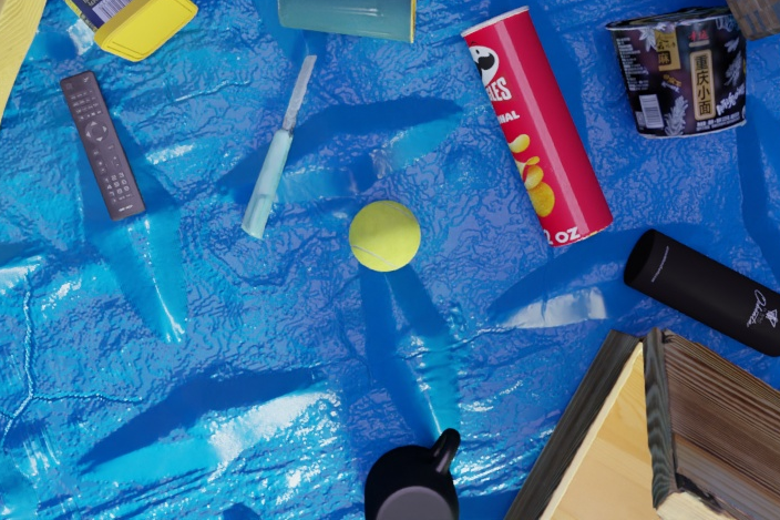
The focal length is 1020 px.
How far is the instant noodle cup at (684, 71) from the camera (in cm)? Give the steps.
Edges: (613, 43), (746, 44)
True size across the line of sight ≈ 12.6 cm
Apparent size = sqrt((746 - 613)^2 + (44 - 43)^2) = 133 px
Depth = focal length * true size / apparent size = 1020 * 12.6 / 133 = 96.6 cm
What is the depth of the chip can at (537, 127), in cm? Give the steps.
Edges: (493, 17), (584, 239)
True size across the line of sight ≈ 22.8 cm
Apparent size = sqrt((584 - 493)^2 + (239 - 17)^2) = 240 px
Depth = focal length * true size / apparent size = 1020 * 22.8 / 240 = 96.9 cm
